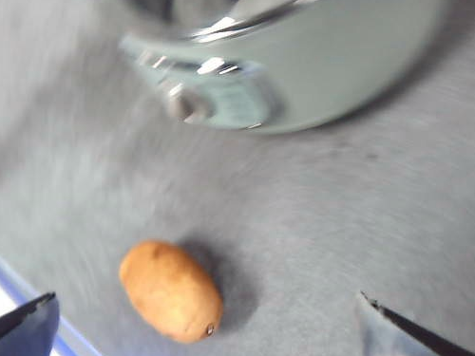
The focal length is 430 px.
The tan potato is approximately 5.6 centimeters in width.
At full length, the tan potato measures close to 9.0 centimeters.
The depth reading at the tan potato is 30.9 centimeters.
